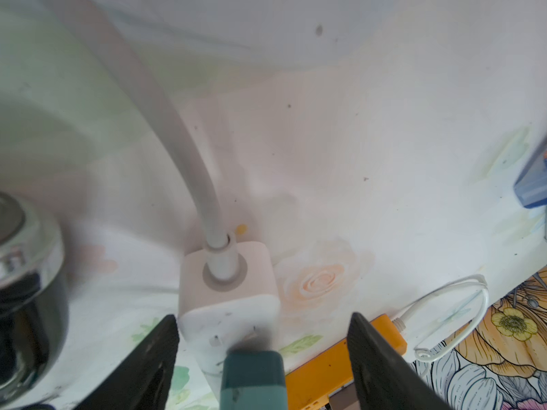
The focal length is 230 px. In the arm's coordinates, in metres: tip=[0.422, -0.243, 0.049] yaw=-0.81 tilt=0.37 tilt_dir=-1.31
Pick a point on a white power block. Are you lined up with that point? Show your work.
White power block: pixel (229, 294)
Going straight down, the gripper lands at: (265, 328)
Gap right in the image ≈ -0.013 m
Gap up in the image ≈ 0.020 m
Image right, in the arm's axes = (cos(yaw), sin(yaw)) = (cos(-0.81), sin(-0.81)) = (0.689, -0.724)
Image up, in the arm's axes = (-sin(yaw), cos(yaw)) = (0.724, 0.689)
Move = gap right · image right + gap up · image up = -0.013 · (0.689, -0.724) + 0.020 · (0.724, 0.689) = (0.006, 0.023) m
Target = tip + move = (0.422, -0.243) + (0.006, 0.023) = (0.428, -0.220) m
Length of the move = √(0.006² + 0.023²) = 0.024 m
Lined up (within 0.02 m)? 0.024 ≥ 0.02, so no
